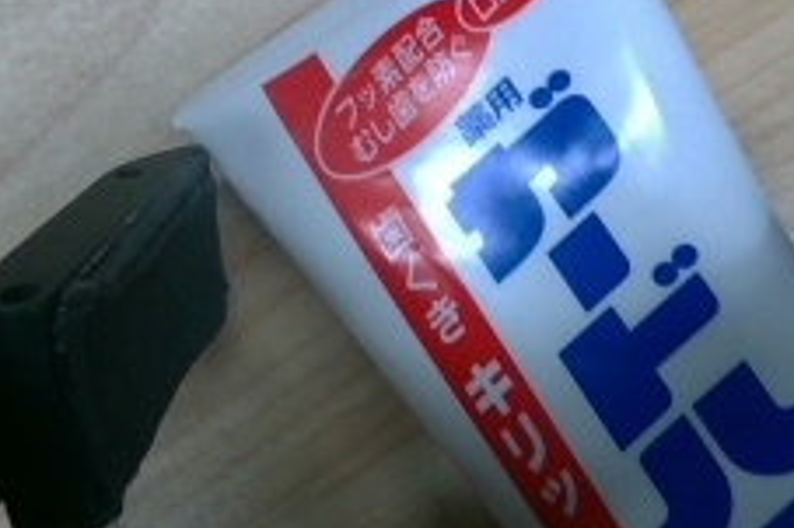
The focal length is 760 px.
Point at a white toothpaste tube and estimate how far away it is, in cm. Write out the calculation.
Pixel: (470, 138)
Edge pixels: (432, 425), (782, 235)
Span in the image = sqrt((782 - 432)**2 + (425 - 235)**2) = 398 px
Actual span ~ 4.4 cm
Depth = focal length * actual span / span in the image = 760 * 4.4 / 398 = 8.4 cm
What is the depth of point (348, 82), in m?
0.087
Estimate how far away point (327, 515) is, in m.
0.102
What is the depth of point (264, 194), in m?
0.085
